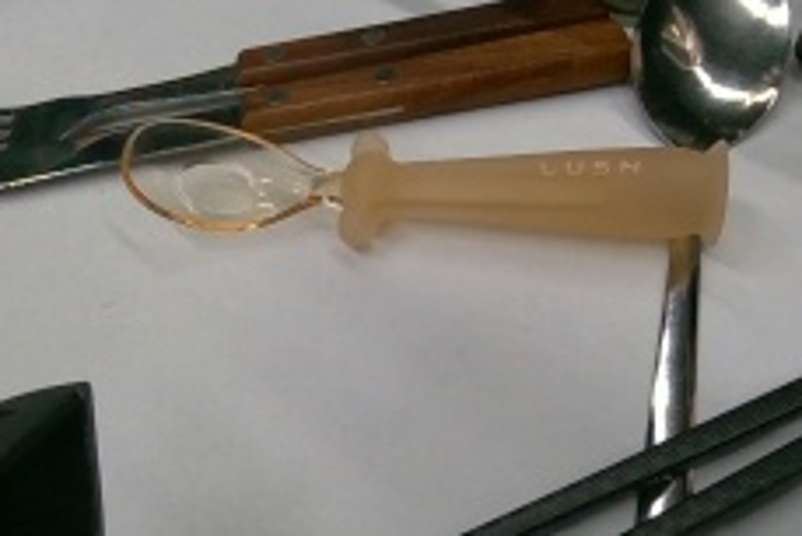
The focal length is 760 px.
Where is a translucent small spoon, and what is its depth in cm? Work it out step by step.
Location: (225, 183)
Edge pixels: (123, 175), (721, 207)
Span in the image = √((721 - 123)² + (207 - 175)²) = 599 px
Actual span ≈ 13.7 cm
Distance = focal length · actual span / span in the image = 760 · 13.7 / 599 = 17.4 cm
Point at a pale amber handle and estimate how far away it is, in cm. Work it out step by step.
Location: (607, 194)
Edge pixels: (341, 190), (726, 190)
Span in the image = 726 - 341 = 385 px
Actual span ≈ 7.8 cm
Distance = focal length · actual span / span in the image = 760 · 7.8 / 385 = 15.4 cm
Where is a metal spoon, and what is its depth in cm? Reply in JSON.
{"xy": [716, 12], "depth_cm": 17.3}
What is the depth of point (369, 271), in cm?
16.3
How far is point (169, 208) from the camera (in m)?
0.181
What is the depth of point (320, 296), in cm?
16.1
